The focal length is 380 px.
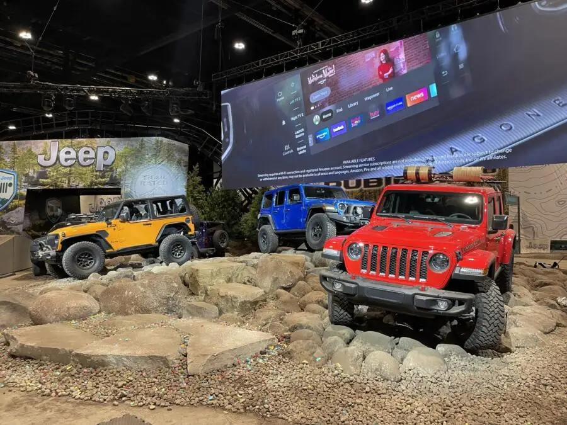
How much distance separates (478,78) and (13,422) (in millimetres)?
8070

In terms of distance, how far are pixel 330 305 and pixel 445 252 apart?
1.33m

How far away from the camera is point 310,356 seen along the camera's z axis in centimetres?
336

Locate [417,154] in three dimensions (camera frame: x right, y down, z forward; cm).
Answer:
(271, -117, 759)

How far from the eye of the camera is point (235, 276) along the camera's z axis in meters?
5.94

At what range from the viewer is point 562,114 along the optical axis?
632 cm

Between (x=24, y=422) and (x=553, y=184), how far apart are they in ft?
37.9

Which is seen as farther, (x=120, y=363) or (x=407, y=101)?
(x=407, y=101)

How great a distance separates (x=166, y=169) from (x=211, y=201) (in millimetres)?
2323

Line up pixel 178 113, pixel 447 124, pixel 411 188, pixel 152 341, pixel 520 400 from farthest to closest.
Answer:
pixel 178 113
pixel 447 124
pixel 411 188
pixel 152 341
pixel 520 400

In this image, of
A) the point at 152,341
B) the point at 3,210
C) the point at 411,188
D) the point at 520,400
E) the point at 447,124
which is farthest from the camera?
the point at 3,210

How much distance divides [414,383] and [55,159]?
51.2 feet

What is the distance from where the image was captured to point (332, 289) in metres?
3.72

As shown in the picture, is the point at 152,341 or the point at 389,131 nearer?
the point at 152,341

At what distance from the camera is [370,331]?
3805 mm

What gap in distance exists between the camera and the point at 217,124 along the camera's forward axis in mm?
17438

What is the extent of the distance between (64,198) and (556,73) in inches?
645

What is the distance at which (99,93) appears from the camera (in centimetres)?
1145

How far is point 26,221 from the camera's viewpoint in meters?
14.8

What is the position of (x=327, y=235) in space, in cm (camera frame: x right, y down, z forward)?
(82, 42, 693)

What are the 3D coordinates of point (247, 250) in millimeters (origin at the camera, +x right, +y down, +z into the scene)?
(-1169, 1220, 12125)

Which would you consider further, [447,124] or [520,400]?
[447,124]

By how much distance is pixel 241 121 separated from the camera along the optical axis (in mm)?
10398
